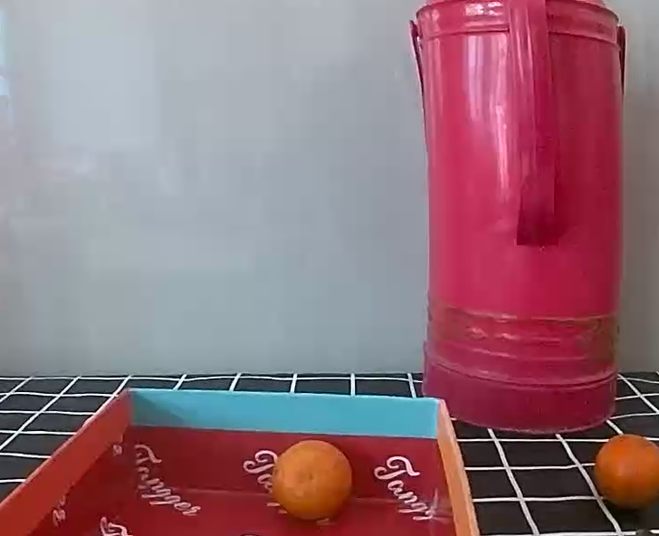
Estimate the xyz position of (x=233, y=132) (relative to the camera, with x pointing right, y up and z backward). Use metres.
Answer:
(-0.077, 0.116, -0.562)

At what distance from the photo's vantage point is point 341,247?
571 millimetres

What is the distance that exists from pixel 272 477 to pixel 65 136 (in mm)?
392

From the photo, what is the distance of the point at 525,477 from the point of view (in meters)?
0.37

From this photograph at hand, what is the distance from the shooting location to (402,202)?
56.6 cm

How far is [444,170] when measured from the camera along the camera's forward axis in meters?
0.45

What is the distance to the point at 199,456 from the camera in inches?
13.43

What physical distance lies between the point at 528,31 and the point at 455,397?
0.25 m

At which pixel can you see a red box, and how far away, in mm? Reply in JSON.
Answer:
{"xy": [458, 479], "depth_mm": 246}

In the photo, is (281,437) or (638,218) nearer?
(281,437)

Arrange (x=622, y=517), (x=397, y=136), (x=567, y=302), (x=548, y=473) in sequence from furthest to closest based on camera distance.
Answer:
1. (x=397, y=136)
2. (x=567, y=302)
3. (x=548, y=473)
4. (x=622, y=517)

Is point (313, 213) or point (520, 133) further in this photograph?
point (313, 213)

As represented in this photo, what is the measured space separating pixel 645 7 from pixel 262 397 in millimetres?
496

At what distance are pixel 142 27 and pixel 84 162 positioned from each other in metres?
0.13

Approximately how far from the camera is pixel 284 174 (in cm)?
56.5

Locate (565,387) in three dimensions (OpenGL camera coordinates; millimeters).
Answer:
(160, -73, -429)

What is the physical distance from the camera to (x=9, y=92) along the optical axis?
559 millimetres

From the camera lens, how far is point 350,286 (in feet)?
1.88
